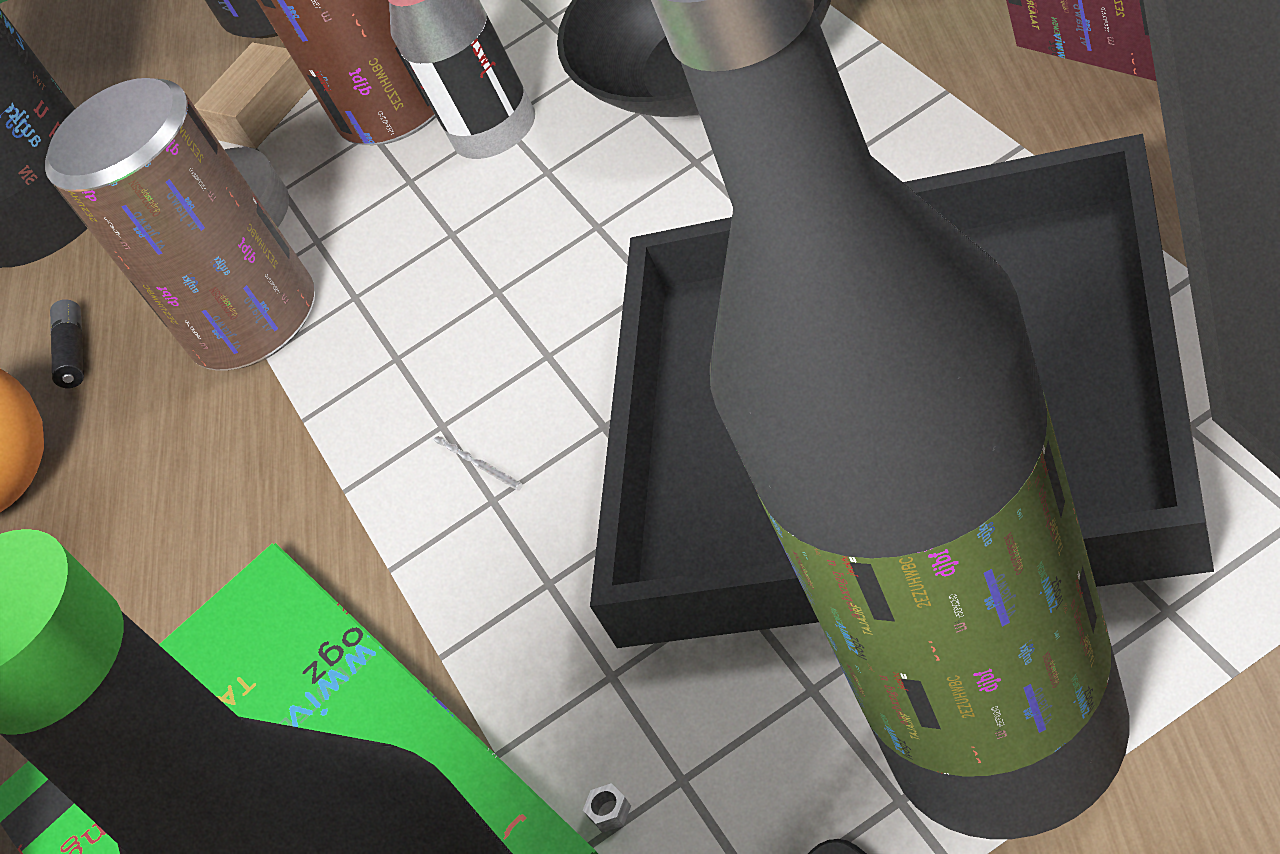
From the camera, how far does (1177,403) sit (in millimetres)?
576

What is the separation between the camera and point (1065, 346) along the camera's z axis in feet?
2.095

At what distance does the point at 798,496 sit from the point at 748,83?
110 mm

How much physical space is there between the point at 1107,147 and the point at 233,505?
0.380 m

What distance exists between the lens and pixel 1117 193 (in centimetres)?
67.2

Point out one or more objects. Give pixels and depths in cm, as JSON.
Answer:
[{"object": "bottle", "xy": [899, 441], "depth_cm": 39.4}, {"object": "nut", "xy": [599, 800], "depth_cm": 58.4}]

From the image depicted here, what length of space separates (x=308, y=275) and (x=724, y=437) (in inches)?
9.51

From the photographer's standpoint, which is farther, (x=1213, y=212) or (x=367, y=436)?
(x=367, y=436)

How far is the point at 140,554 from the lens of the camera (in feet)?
2.432

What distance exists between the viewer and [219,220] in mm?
743

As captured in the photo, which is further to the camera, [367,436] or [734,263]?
[367,436]

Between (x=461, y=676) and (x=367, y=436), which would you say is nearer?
(x=461, y=676)

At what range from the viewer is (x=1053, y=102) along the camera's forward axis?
726 millimetres

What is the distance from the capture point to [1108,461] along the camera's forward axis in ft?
1.970

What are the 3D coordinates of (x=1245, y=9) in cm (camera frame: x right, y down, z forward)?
(11.6, -8.0, 33.9)

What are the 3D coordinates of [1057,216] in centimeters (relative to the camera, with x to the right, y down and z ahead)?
(16.1, -8.1, 68.0)

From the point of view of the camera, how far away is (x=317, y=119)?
35.54 inches

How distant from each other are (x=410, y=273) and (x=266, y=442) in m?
0.103
